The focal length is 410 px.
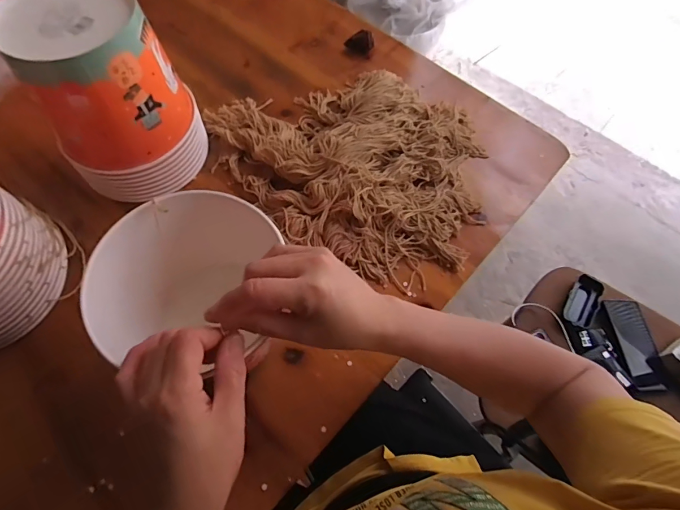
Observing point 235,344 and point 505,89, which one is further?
point 505,89

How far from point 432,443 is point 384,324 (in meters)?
0.346

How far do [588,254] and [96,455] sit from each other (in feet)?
4.646

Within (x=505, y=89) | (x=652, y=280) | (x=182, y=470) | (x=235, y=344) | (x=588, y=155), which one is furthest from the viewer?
(x=505, y=89)

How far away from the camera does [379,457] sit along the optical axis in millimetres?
504

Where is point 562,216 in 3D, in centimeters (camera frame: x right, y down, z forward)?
(71.6, -12.3, 131.0)

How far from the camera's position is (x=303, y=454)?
0.404 metres

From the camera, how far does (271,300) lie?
274 millimetres

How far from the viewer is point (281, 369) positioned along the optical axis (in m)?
0.436

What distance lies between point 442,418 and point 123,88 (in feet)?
1.976

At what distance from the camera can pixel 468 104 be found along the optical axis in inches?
24.53

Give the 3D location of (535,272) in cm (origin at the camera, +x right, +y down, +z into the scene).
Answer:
(59.6, 5.2, 123.8)

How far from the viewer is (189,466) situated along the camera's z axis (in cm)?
24.6

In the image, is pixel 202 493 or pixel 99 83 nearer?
pixel 202 493

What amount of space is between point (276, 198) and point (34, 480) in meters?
0.371

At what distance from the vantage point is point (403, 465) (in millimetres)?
495

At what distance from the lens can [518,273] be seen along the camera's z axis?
1240 millimetres

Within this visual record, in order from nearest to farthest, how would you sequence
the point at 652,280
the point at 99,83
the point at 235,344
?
the point at 235,344 → the point at 99,83 → the point at 652,280

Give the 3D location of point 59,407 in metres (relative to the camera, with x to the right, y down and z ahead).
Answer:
(-0.293, 0.160, 0.431)

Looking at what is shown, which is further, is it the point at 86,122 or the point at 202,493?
the point at 86,122

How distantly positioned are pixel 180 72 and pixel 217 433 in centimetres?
53.3

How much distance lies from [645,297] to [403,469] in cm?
121.8

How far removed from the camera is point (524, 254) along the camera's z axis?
4.142ft
